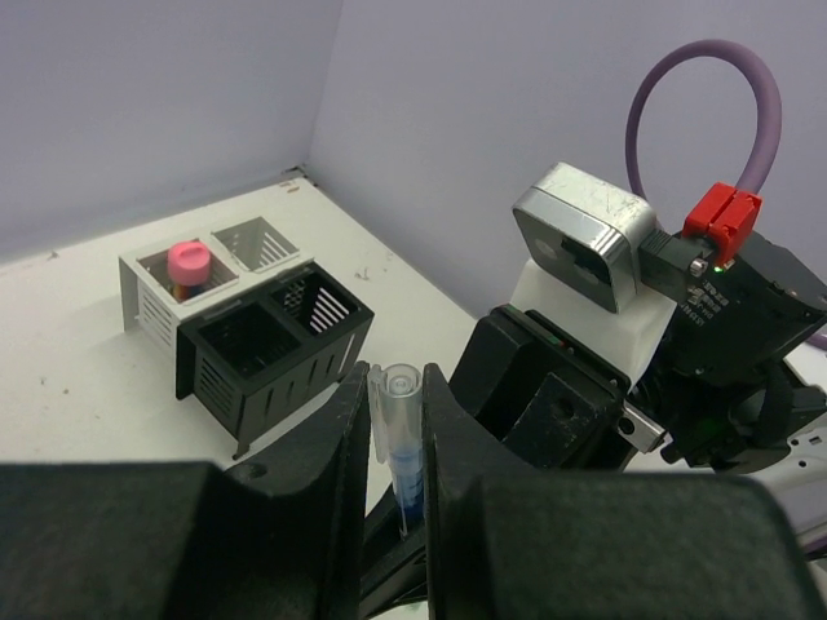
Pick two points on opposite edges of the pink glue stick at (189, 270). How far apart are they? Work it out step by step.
Actual size ≈ 4.3 cm
Edges: (167, 270), (209, 270)
Size in the image = 209 − 167 = 42 px
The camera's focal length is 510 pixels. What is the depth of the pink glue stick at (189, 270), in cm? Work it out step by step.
Depth = focal length × actual size / size in the image = 510 × 4.3 / 42 = 52.2 cm
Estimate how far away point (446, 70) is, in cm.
76.8
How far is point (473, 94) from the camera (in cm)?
75.7
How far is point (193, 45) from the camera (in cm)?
67.3
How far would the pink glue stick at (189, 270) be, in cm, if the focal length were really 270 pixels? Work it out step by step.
Depth = focal length × actual size / size in the image = 270 × 4.3 / 42 = 27.6 cm
